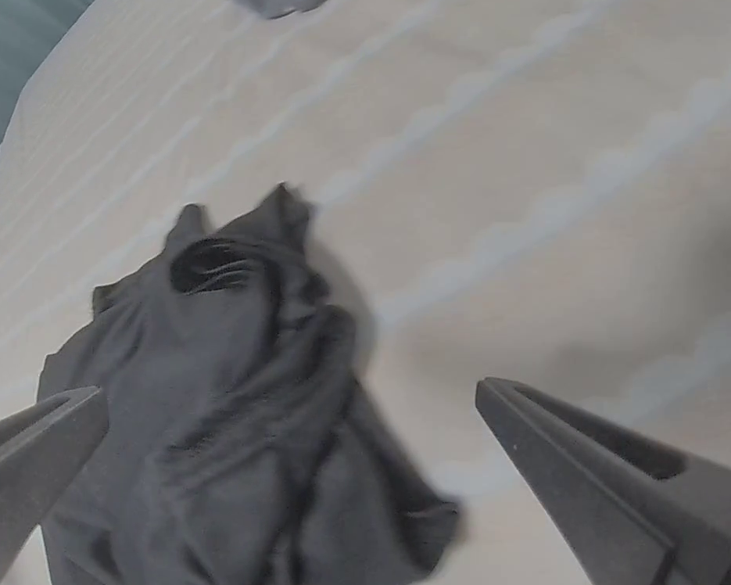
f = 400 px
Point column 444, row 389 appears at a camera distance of 17 cm.
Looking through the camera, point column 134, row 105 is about 39 cm away.
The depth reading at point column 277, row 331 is 19 cm.
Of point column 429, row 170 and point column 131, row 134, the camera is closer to point column 429, row 170.
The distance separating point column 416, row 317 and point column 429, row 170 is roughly 7 cm.
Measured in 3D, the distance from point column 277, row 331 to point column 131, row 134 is 33 cm.
